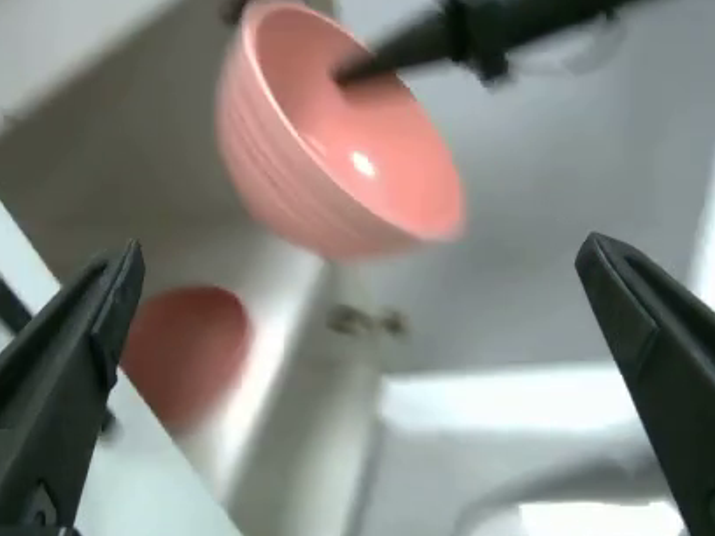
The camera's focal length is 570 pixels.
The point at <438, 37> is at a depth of 352 millimetres.
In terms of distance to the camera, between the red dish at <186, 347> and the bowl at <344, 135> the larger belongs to the red dish.
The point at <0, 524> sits 65 millimetres from the camera.
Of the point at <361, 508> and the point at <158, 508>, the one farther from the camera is the point at <361, 508>.
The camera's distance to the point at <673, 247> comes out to 672 millimetres.
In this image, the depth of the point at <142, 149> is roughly 660 millimetres.
